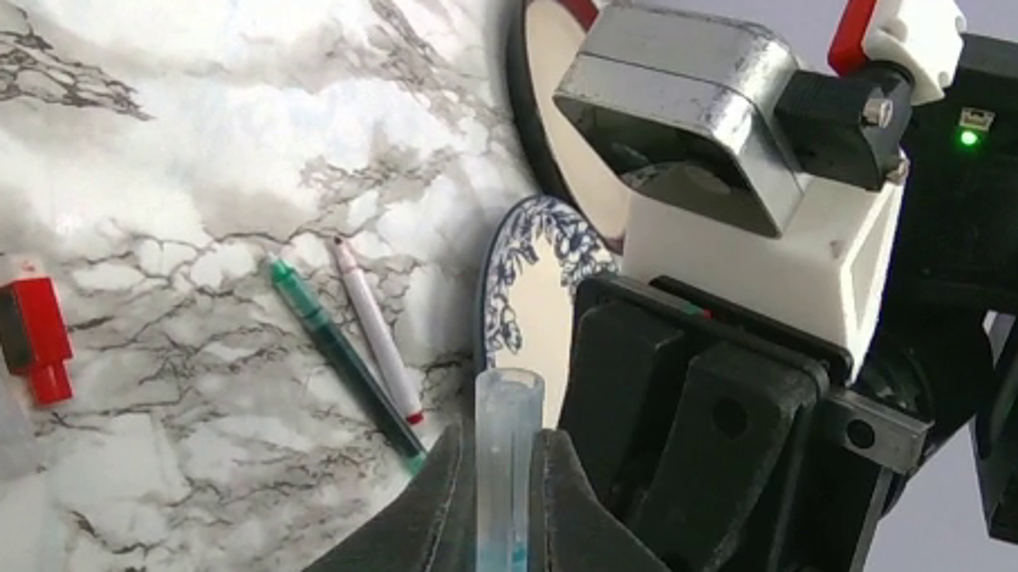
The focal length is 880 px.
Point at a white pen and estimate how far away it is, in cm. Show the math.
Location: (400, 386)
Opposite edges: (334, 239), (416, 423)
Size in the image = √((416 - 334)² + (423 - 239)²) = 201 px
Physical size ≈ 8.5 cm
Depth = focal length × physical size / size in the image = 880 × 8.5 / 201 = 37.2 cm
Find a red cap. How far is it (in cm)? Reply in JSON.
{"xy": [52, 389], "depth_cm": 23.4}
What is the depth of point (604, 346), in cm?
18.1
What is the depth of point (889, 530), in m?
0.724
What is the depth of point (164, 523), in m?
0.267
